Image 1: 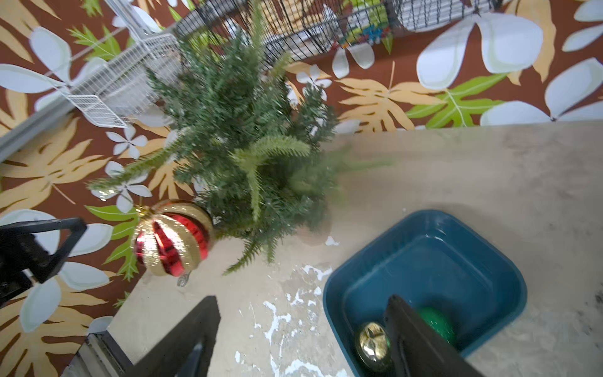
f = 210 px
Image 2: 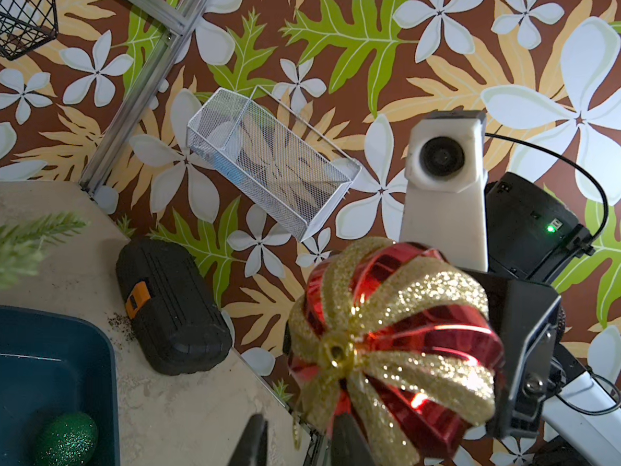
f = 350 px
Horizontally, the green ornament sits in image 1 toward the right.
